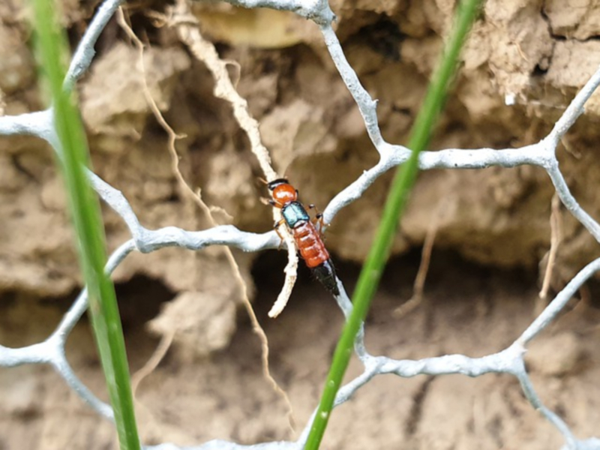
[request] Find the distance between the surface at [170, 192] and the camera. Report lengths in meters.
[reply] 0.090 m
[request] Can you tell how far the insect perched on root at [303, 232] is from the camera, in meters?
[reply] 0.082 m
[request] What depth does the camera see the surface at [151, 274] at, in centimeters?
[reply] 9.2 cm
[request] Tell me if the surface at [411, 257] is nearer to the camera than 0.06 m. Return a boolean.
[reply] false
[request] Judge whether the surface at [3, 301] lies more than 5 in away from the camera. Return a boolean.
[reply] false
